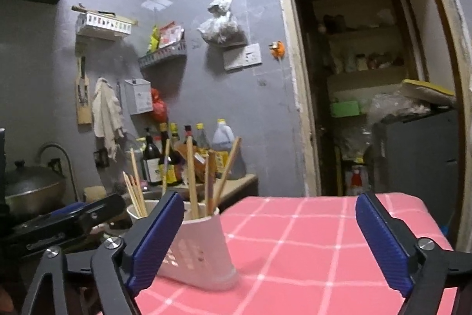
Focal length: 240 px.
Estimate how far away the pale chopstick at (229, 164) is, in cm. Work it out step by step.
Physical span ≈ 10.2 cm
Edge pixels: (215, 204), (239, 137)
Apparent span = √((239 − 215)² + (204 − 137)²) = 71 px
Distance = focal length × physical span / apparent span = 240 × 10.2 / 71 = 34.5 cm
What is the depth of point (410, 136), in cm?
111.0
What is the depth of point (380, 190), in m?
1.477
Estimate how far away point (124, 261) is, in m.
0.062
